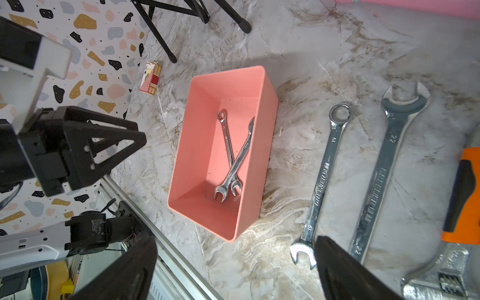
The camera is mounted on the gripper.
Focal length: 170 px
Along the line the hand is pointing, how far ahead of the fingertips does the thin silver wrench at (222, 114) lie?
293 mm forward.
Along the line the hand is pointing, how far ahead of the fingertips does the salmon-pink storage box at (239, 91) lie?
271 mm forward.
Where does the thin silver wrench at (222, 114) sit laterally compared with the fingertips?
My estimate is 33 mm to the left.
